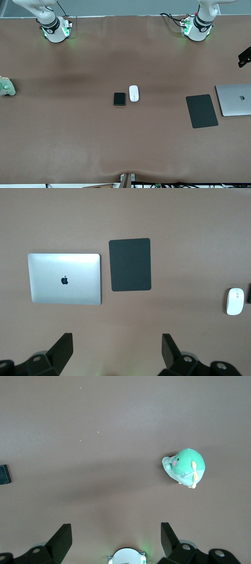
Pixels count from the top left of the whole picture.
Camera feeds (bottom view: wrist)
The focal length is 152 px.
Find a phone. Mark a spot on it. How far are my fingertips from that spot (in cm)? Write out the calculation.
Where the fingertips would meet: at (116, 525), depth ≈ 16.4 cm
Phone: at (4, 474), depth ≈ 64.4 cm
Ahead = object depth − fingertip depth = 64.4 − 16.4 = 48.0 cm
Right of the fingertips ≈ -51.1 cm
Down from the fingertips ≈ -4.3 cm
Distance = √(ahead² + right² + down²) = √(48.0² + (-51.1)² + (-4.3)²) = 70.2 cm
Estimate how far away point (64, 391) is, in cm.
58.3
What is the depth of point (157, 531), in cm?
71.6
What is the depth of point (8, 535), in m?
0.73
